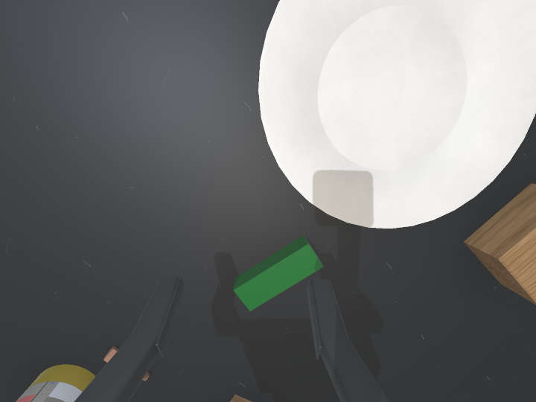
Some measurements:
### Tell me the distance between the camera and the block located at (x=511, y=244). (Unit: meters) Just the number.
0.175

### Determine if the block located at (x=277, y=273) is positioned left of the end effector. True or false?
False

### Lateral offset, tool tip to the block located at (x=511, y=244) in meters?
right by 0.176

### How far ahead of the fingertips, along the approach axis, is the plate located at (x=397, y=102) in meters? Just the number.
0.096

### Relative to my gripper, is pixel (x=448, y=137) on the left or the right?
right

### How far is the fingertip position from pixel (x=489, y=313) in meters? Just the number.
0.231

